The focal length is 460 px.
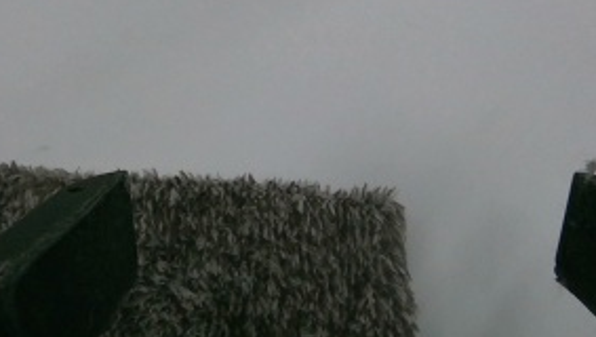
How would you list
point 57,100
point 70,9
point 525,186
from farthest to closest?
point 70,9
point 57,100
point 525,186

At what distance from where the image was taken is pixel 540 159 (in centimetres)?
15.9

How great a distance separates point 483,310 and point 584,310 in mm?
29

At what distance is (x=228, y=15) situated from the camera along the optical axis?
21.6 cm

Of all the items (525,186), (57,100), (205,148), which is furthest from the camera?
(57,100)

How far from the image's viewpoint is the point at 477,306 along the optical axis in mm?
134

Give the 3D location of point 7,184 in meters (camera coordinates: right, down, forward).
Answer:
(-0.087, 0.005, 0.137)

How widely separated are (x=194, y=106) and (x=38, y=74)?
7.8 cm

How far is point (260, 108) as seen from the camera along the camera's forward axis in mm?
182

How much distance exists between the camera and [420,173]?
0.524ft

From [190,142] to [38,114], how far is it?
0.228 ft

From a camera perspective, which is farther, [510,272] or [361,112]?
[361,112]

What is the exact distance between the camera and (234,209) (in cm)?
13.3

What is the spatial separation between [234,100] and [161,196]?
0.06 m

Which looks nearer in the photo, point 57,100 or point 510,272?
point 510,272

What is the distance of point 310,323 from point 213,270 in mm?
30

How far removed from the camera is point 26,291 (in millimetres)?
62

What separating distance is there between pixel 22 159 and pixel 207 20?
0.10 metres

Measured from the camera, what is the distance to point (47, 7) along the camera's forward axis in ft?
0.76

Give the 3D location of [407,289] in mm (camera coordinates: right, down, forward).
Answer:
(30, 33, 124)

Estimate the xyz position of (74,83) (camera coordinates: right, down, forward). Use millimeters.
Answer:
(-97, -37, 199)

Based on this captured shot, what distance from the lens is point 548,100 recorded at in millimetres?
173
